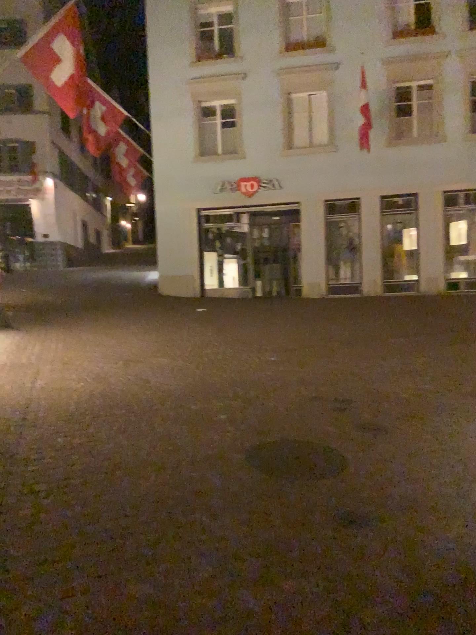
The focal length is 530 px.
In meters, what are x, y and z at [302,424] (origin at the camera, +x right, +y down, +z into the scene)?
(0.55, 0.95, 4.39)

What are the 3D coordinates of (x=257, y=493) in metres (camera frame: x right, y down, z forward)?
(0.13, 1.11, 3.21)

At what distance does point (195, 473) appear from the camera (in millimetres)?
3482

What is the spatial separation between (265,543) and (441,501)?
3.80 feet

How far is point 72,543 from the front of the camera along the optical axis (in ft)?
8.77

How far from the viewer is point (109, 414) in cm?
465

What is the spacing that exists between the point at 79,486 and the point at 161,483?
506 millimetres

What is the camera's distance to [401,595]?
7.42 ft

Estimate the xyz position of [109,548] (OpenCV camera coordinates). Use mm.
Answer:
(-637, 1183, 2631)

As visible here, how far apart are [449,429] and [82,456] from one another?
283cm

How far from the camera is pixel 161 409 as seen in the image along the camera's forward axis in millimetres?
4801

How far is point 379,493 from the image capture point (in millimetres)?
3205

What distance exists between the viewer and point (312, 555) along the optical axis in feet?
8.40

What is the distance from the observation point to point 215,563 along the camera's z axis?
2.51 metres

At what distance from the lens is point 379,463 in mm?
3617
